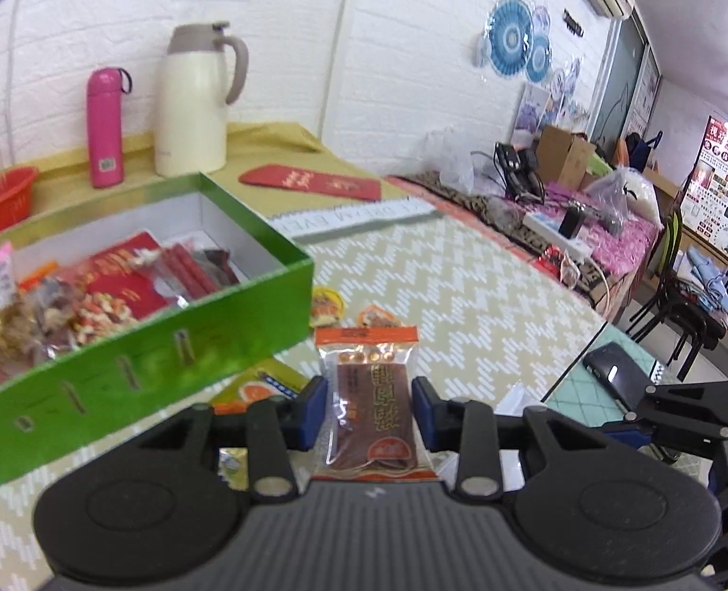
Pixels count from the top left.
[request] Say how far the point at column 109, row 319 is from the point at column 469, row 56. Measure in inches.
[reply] 43.4
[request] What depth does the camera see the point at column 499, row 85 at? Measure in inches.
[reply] 39.3
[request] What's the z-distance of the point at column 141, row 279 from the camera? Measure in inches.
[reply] 8.9
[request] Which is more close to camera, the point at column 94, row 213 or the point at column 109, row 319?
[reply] point at column 109, row 319
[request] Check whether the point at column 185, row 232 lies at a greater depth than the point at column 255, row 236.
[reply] Yes
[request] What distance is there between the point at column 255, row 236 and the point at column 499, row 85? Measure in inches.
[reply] 45.0
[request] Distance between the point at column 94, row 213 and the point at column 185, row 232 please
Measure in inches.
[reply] 4.3
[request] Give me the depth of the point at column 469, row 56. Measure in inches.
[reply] 33.4
